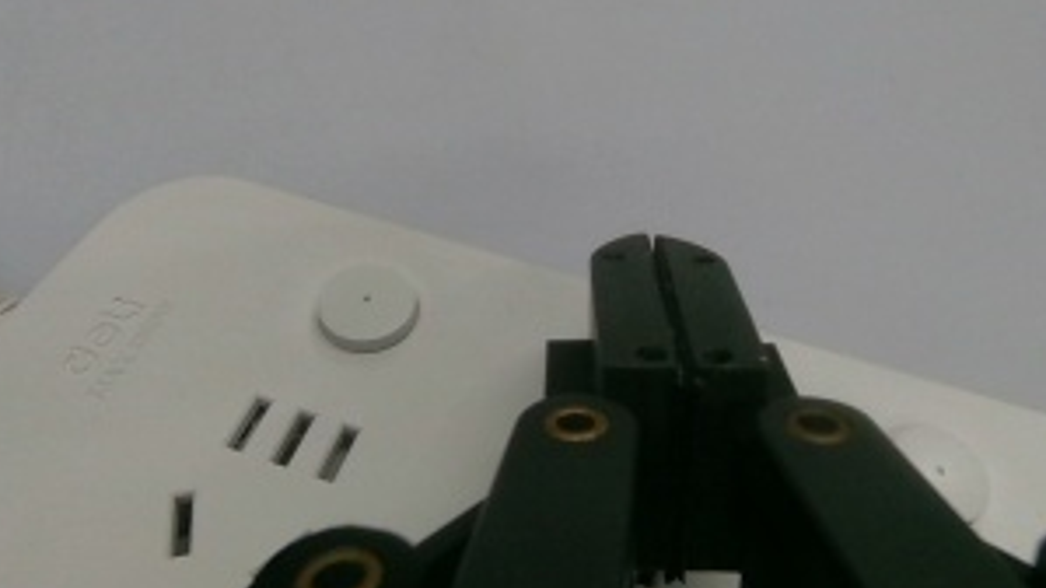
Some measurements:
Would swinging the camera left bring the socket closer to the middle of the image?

Yes

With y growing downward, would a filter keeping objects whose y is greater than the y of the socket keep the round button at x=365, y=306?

No

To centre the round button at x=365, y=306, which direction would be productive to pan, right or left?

Left

